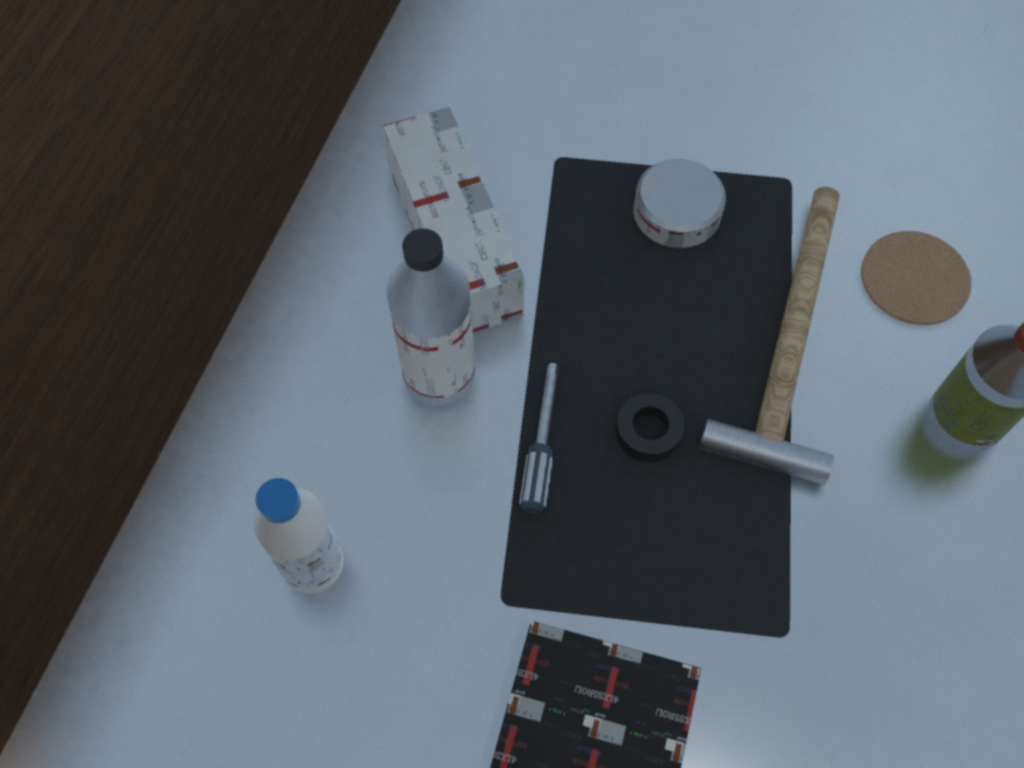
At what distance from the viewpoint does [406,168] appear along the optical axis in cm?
101.2

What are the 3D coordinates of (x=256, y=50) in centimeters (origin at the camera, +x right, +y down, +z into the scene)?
(-29.1, -38.0, 125.4)

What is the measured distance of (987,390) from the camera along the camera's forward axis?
877 mm

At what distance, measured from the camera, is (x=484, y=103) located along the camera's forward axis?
3.727 ft

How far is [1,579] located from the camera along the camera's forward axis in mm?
1073

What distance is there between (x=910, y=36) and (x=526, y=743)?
840mm

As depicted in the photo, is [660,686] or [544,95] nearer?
[660,686]

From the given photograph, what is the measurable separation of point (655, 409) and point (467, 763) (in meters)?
0.335

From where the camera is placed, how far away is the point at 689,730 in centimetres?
85.9

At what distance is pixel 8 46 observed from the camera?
33.57 inches

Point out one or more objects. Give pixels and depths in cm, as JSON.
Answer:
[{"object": "bottle", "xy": [432, 320], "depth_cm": 85.1}, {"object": "coaster", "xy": [916, 277], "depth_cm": 103.8}]

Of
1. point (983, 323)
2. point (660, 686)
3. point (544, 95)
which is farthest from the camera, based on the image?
point (544, 95)

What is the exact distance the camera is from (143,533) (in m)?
0.930

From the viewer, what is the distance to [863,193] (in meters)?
1.086

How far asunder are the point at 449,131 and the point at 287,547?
0.434 metres

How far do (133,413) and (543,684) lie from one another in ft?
2.038

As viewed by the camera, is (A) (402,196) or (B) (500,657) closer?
(B) (500,657)

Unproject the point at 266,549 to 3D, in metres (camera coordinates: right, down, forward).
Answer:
(-0.183, 0.123, 0.820)
